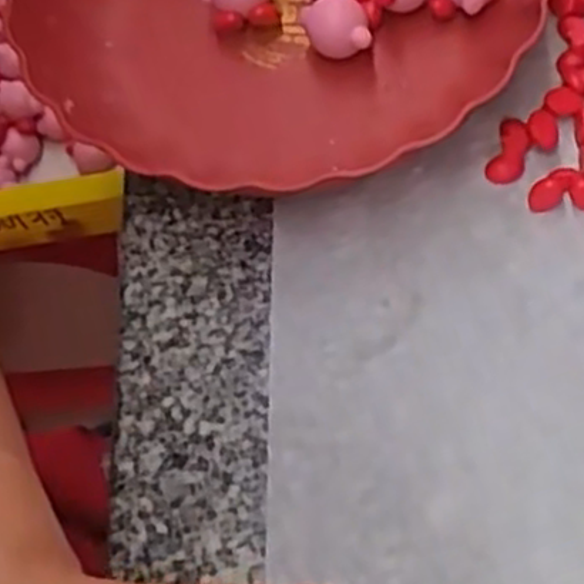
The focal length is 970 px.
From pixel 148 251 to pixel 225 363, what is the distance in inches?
2.56

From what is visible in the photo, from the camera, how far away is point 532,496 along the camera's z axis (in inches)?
14.58

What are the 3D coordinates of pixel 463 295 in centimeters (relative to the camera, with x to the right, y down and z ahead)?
(7.2, 0.2, 40.3)

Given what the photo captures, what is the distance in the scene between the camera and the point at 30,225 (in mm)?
699

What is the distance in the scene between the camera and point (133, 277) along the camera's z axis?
433mm

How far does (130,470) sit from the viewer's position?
15.87 inches

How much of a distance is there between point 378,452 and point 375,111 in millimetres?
156

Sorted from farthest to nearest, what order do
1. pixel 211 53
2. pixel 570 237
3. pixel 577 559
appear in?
pixel 211 53 > pixel 570 237 > pixel 577 559

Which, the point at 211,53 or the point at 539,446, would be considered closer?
the point at 539,446

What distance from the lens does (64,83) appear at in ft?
1.512

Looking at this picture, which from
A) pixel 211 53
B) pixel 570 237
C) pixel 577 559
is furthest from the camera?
pixel 211 53

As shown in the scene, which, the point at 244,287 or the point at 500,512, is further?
the point at 244,287

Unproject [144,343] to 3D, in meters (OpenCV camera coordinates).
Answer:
(-0.061, 0.021, 0.421)

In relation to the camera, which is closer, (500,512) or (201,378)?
(500,512)

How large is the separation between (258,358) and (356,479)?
6.5cm

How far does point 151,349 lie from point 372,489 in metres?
0.110

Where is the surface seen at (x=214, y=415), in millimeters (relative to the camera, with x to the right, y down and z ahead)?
(-31, 49, 405)

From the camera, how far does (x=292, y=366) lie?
406 millimetres

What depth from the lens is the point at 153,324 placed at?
42.5 centimetres

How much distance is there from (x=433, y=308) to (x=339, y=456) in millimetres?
71

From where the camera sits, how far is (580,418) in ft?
1.233

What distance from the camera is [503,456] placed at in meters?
0.376

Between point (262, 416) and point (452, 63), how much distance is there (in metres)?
0.184
